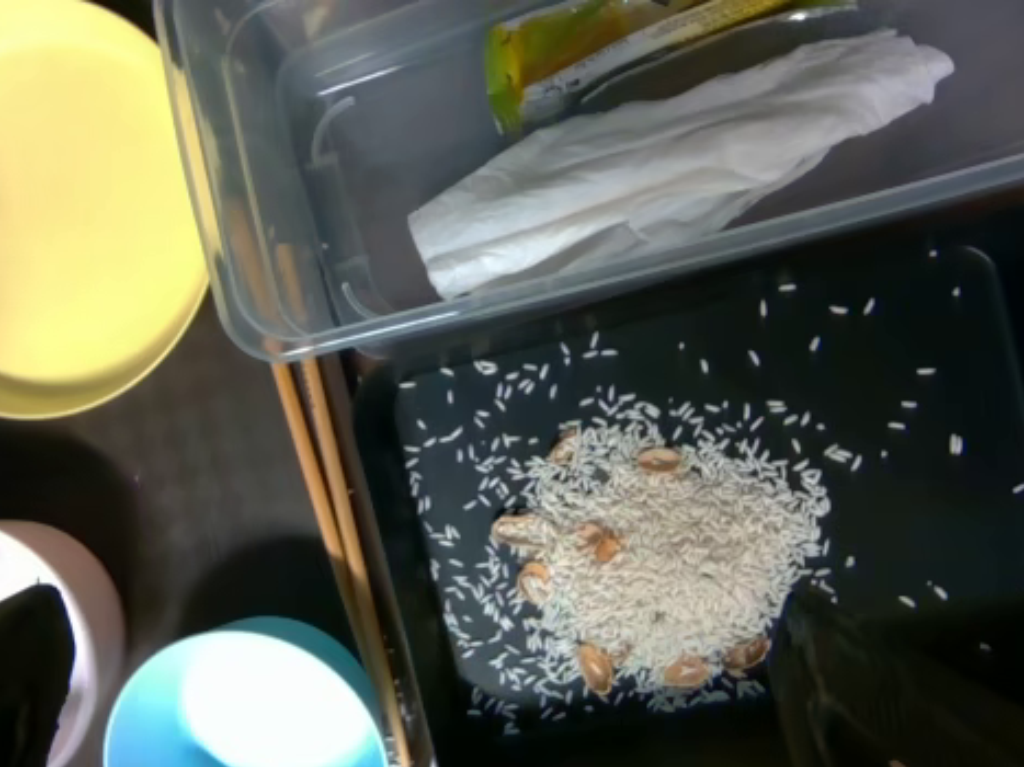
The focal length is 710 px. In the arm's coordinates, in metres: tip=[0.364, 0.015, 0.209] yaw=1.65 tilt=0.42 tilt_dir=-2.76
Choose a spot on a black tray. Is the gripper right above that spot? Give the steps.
Black tray: pixel (933, 522)
Where the gripper would land: (480, 460)
Gap right in the picture: about 0.183 m
Gap up in the picture: about -0.021 m
Picture right, in the arm's axes = (cos(yaw), sin(yaw)) = (cos(1.65), sin(1.65)) = (-0.079, 0.997)
Picture up, in the arm's axes = (-sin(yaw), cos(yaw)) = (-0.997, -0.079)
Move = gap right * picture right + gap up * picture up = 0.183 * (-0.079, 0.997) + (-0.021) * (-0.997, -0.079) = (0.006, 0.184) m
Target = tip + move = (0.364, 0.015) + (0.006, 0.184) = (0.370, 0.199) m
Distance to move = sqrt(0.006^2 + 0.184^2) = 0.184 m
Lined up (within 0.02 m)? 0.184 >= 0.02, so no
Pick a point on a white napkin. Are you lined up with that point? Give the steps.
White napkin: pixel (630, 178)
Where the gripper would land: (480, 460)
Gap right in the picture: about 0.056 m
Gap up in the picture: about 0.112 m
Picture right, in the arm's axes = (cos(yaw), sin(yaw)) = (cos(1.65), sin(1.65)) = (-0.079, 0.997)
Picture up, in the arm's axes = (-sin(yaw), cos(yaw)) = (-0.997, -0.079)
Move = gap right * picture right + gap up * picture up = 0.056 * (-0.079, 0.997) + 0.112 * (-0.997, -0.079) = (-0.116, 0.047) m
Target = tip + move = (0.364, 0.015) + (-0.116, 0.047) = (0.248, 0.062) m
Distance to move = sqrt((-0.116)^2 + 0.047^2) = 0.125 m
Lined up (within 0.02 m)? 0.125 >= 0.02, so no
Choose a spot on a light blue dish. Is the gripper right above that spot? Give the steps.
Light blue dish: pixel (246, 711)
Where the gripper would land: (480, 460)
Gap right in the picture: about -0.107 m
Gap up in the picture: about -0.121 m
Picture right, in the arm's axes = (cos(yaw), sin(yaw)) = (cos(1.65), sin(1.65)) = (-0.079, 0.997)
Picture up, in the arm's axes = (-sin(yaw), cos(yaw)) = (-0.997, -0.079)
Move = gap right * picture right + gap up * picture up = -0.107 * (-0.079, 0.997) + (-0.121) * (-0.997, -0.079) = (0.129, -0.097) m
Target = tip + move = (0.364, 0.015) + (0.129, -0.097) = (0.493, -0.082) m
Distance to move = sqrt(0.129^2 + (-0.097)^2) = 0.161 m
Lined up (within 0.02 m)? 0.161 >= 0.02, so no
